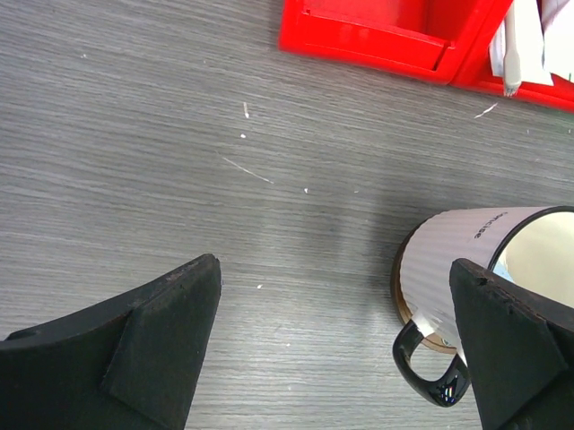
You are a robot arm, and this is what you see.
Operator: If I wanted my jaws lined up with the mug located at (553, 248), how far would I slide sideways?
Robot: 12 centimeters right, approximately.
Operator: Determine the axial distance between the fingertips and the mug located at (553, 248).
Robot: About 4 centimeters.
